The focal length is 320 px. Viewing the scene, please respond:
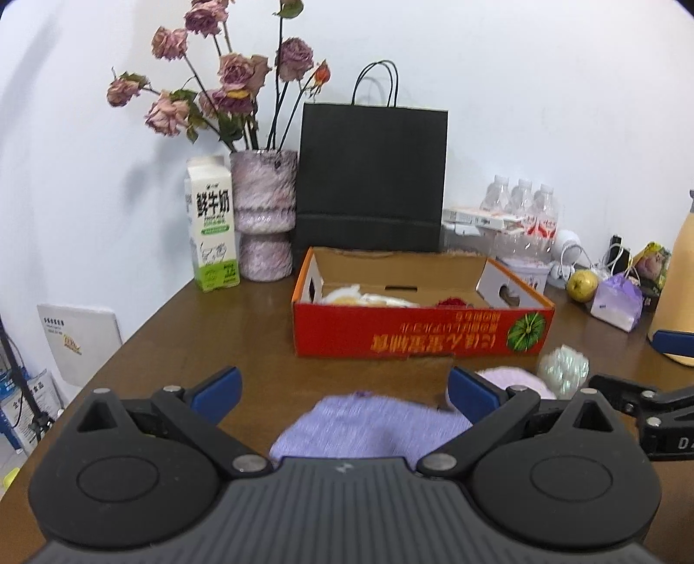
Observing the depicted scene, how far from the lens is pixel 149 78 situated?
0.534 m

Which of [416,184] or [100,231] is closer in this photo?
[416,184]

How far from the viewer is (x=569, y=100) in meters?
0.538

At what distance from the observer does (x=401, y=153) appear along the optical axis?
1.676ft

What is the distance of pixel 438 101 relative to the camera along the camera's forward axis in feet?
1.877

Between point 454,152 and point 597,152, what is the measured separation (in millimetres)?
414

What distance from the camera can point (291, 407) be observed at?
0.293m

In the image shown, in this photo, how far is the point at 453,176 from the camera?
0.631m

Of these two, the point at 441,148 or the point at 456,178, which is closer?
the point at 441,148

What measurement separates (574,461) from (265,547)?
6.2 centimetres

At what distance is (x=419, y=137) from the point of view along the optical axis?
496 mm

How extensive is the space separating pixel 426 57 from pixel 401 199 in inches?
13.27

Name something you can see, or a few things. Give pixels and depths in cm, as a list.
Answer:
- brown wooden table (226,330): 42.2 cm
- iridescent crinkled ball (564,368): 27.8 cm
- open red cardboard box (423,334): 35.9 cm
- milk carton (213,226): 51.2 cm
- black paper bag (371,178): 53.1 cm

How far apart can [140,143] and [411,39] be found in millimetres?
651

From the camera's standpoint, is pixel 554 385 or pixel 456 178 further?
pixel 456 178

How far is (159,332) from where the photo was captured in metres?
0.403

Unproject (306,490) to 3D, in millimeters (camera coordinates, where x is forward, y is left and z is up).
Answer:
(50, 7, -36)

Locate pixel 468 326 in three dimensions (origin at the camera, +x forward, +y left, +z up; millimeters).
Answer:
(356, -143, -43)
